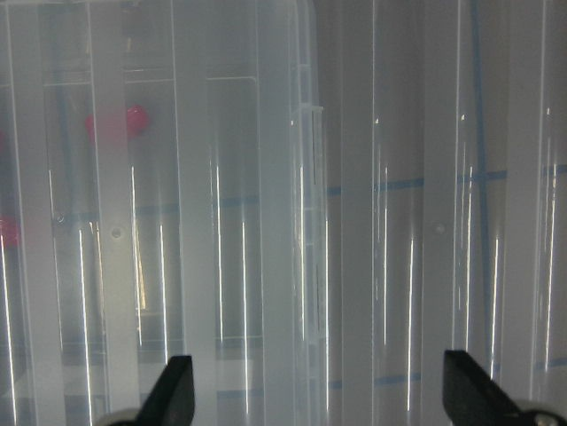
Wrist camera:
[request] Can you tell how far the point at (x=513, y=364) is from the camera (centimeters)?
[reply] The point at (x=513, y=364) sits about 32.3 centimeters away.
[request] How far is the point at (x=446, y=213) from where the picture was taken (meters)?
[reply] Its depth is about 0.312 meters.
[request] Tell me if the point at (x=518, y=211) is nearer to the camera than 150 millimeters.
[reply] No.
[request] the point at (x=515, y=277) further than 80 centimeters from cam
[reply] No.
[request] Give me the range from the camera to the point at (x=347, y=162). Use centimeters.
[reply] The point at (x=347, y=162) sits about 31.0 centimeters away.
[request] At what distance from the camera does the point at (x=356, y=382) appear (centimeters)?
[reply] About 32.3 centimeters.
